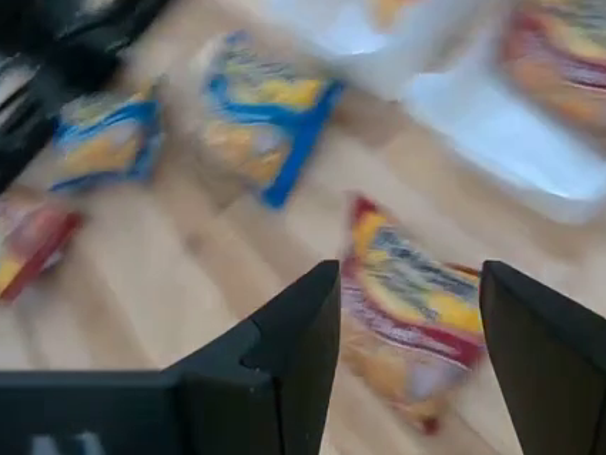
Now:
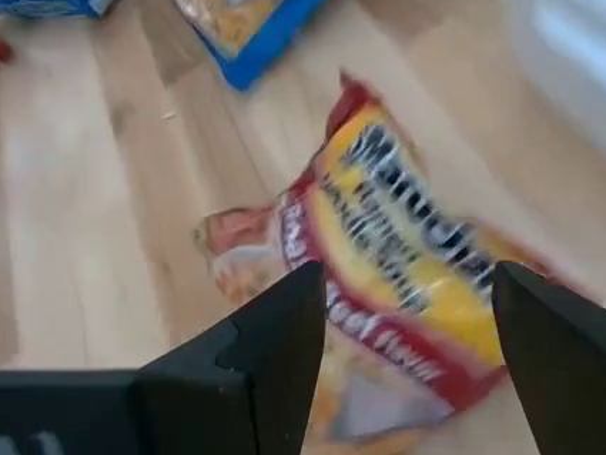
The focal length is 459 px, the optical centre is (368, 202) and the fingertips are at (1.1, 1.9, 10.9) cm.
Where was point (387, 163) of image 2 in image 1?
[396, 245]
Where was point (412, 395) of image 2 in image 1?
[444, 365]
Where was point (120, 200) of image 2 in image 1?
[216, 303]
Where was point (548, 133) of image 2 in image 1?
[483, 196]
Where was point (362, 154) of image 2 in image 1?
[380, 242]
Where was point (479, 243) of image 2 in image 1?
[463, 276]
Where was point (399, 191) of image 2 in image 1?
[409, 260]
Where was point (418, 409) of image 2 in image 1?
[450, 372]
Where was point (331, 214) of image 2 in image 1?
[372, 280]
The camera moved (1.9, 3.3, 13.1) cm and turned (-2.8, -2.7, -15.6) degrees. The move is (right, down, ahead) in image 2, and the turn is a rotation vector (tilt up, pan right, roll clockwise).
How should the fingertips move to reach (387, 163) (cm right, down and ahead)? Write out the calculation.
In image 1: (396, 245)
Lens distortion: small
Without the rotation = (396, 245) rotated by (2.8, 2.7, 15.6) degrees = (408, 232)
Shift in y = 232 - 163 = 69 px
Pixels from centre = 232 - 202 = 30 px
Depth = (focal length · move down - pixels from centre · move ahead) / shift = (459 · 3.3 - 30 · 13.1) / 69 = (1514.7 - 393) / 69 = 1121.7 / 69 = 16.3 cm
Right of the camera = (x - centre x) · depth / focal length = (387 - 368) · 16.3 / 459 = 0.7 cm
Down from the camera = (y - centre y) · depth / focal length = (163 - 202) · 16.3 / 459 = -1.4 cm
Offset = (right, down, depth) - fingertips = (0.7, -1.4, 16.3) - (1.1, 1.9, 10.9) = (-0.4, -3.3, 5.4) cm
Between the fingers? no
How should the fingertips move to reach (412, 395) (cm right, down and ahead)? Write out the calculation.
In image 1: (444, 365)
Lens distortion: small
Without the rotation = (444, 365) rotated by (2.8, 2.7, 15.6) degrees = (421, 358)
Shift in y = 358 - 395 = -37 px
Pixels from centre = 358 - 202 = 156 px
Depth = (focal length · move down - pixels from centre · move ahead) / shift = (459 · 3.3 - 156 · 13.1) / (-37) = (1514.7 - 2043.6) / (-37) = -528.9 / (-37) = 14.3 cm
Right of the camera = (x - centre x) · depth / focal length = (412 - 368) · 14.3 / 459 = 1.4 cm
Down from the camera = (y - centre y) · depth / focal length = (395 - 202) · 14.3 / 459 = 6.0 cm
Offset = (right, down, depth) - fingertips = (1.4, 6.0, 14.3) - (1.1, 1.9, 10.9) = (0.3, 4.1, 3.4) cm
Between the fingers? no
